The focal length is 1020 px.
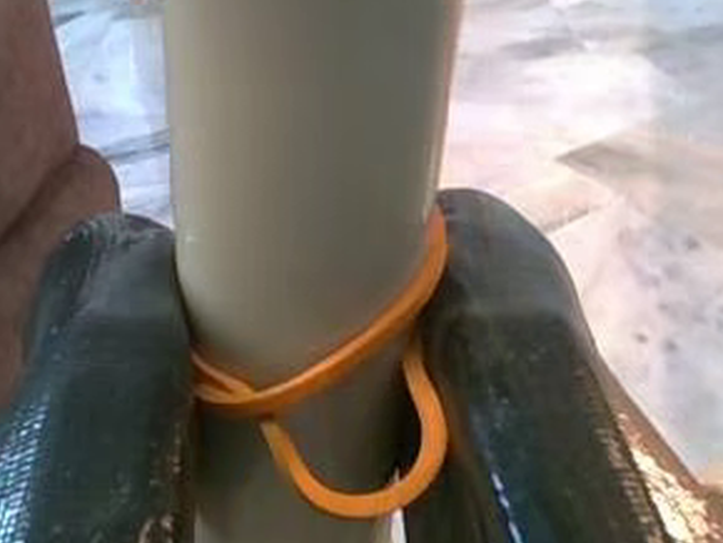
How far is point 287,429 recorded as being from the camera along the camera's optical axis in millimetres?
77

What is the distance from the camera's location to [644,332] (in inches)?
52.17

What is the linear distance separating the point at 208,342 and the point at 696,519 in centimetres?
3.5

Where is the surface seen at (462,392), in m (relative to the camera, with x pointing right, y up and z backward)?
(0.006, -0.007, -0.065)

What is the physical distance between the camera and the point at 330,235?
0.229ft

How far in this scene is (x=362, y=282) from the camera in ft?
0.238

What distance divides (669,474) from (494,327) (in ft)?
0.043

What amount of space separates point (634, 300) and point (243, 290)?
1.351m

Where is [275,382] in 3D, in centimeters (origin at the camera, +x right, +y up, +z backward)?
(-0.7, -0.8, -7.7)

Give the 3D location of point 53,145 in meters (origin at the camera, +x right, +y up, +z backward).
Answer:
(-0.260, 0.106, -0.832)

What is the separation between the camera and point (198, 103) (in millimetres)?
66

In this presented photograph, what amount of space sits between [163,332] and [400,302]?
17 millimetres

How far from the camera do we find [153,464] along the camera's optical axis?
0.061m

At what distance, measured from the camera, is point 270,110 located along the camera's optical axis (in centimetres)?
6.4

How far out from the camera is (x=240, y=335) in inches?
2.95

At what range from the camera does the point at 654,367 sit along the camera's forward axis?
1273mm
